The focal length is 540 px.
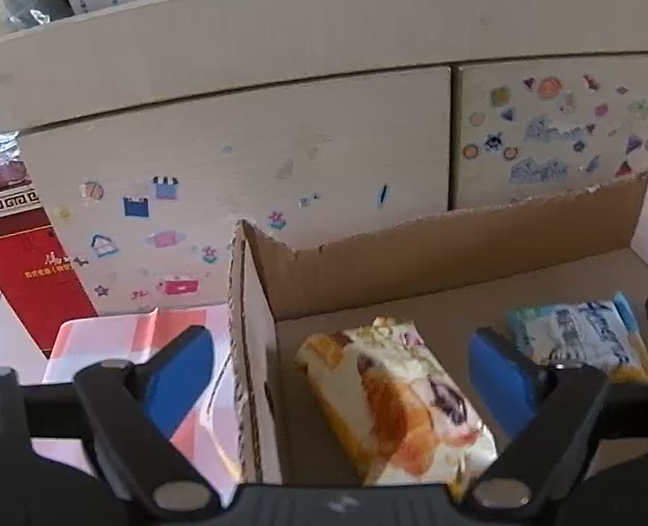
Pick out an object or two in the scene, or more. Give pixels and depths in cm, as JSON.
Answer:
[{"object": "red carton", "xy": [21, 258], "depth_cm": 56.0}, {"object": "yellow croissant packet", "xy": [397, 400], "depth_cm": 22.8}, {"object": "red-checked cloth", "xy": [116, 338], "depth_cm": 36.7}, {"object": "open cardboard box", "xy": [422, 240], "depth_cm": 33.0}, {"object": "blue-and-white Amerio packet", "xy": [579, 327], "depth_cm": 28.2}, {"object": "cream cabinet", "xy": [371, 68], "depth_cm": 28.2}]

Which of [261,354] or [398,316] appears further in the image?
[398,316]

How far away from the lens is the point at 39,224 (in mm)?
536

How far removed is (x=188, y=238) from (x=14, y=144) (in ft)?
1.05

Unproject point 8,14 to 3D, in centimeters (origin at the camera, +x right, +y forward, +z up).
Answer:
(-18.5, 25.0, 13.7)

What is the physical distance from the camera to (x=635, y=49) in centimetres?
28.5

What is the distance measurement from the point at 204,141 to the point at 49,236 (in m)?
0.34

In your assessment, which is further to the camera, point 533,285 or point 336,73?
point 533,285

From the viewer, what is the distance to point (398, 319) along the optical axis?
341 mm

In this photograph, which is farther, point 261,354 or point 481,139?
point 481,139

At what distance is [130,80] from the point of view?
0.27m

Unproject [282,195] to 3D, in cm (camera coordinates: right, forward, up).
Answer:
(-2.5, 33.2, 4.2)

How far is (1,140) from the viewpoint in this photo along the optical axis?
520 millimetres

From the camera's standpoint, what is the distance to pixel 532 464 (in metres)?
0.07

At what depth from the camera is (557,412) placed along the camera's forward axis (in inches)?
3.26

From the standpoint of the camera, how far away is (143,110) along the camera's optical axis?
0.28m

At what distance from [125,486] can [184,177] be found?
0.27 meters

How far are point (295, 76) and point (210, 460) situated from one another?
216mm
